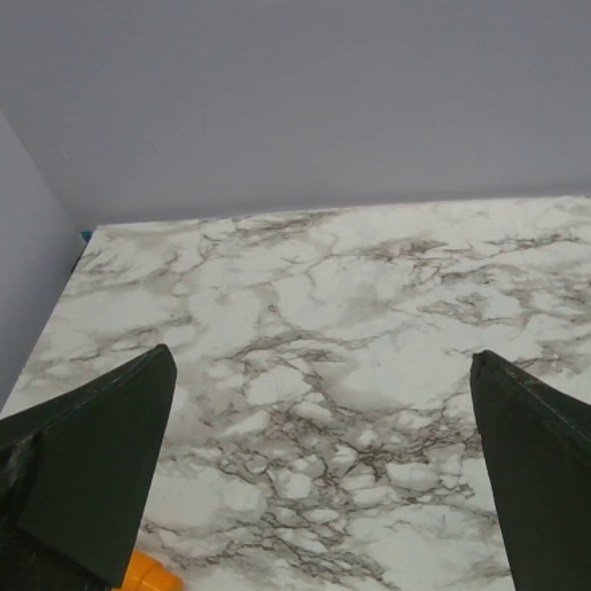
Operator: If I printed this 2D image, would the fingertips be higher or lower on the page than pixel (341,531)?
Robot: higher
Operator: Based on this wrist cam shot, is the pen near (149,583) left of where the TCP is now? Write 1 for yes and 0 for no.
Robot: 1
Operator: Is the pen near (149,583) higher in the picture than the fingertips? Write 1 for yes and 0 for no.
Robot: 0
